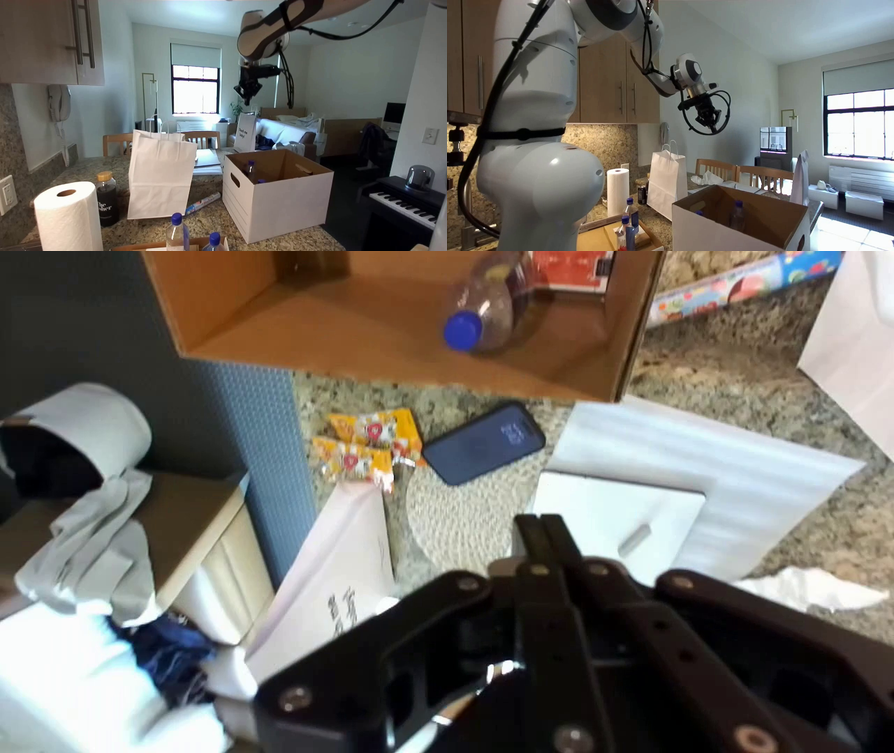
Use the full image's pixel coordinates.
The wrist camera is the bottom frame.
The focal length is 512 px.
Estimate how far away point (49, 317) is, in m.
1.793
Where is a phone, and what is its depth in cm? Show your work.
Position in the image: (483, 444)
Opposite edges: (468, 418), (497, 469)
Apparent size = √((497 − 468)² + (469 − 418)²) = 59 px
True size ≈ 7.5 cm
Depth = focal length × true size ÷ apparent size = 512 × 7.5 ÷ 59 = 65.1 cm
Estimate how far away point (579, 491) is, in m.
0.644
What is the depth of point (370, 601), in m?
0.789
